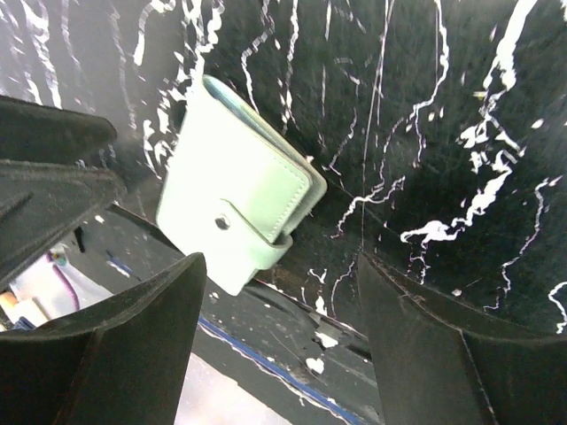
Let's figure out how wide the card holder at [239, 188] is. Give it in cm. 8.0 centimetres
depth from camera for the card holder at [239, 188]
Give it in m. 0.168 metres
